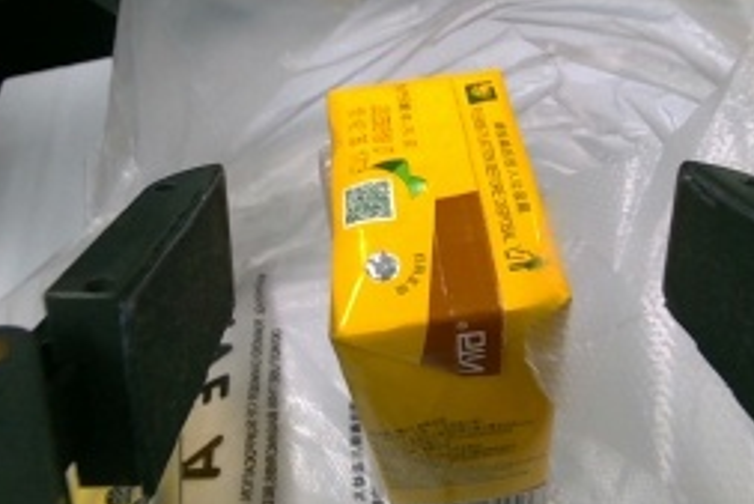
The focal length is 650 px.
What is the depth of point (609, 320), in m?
0.21
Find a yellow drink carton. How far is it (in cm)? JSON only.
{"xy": [448, 278], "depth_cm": 10.7}
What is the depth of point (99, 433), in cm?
6.7
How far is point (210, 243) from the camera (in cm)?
8.8
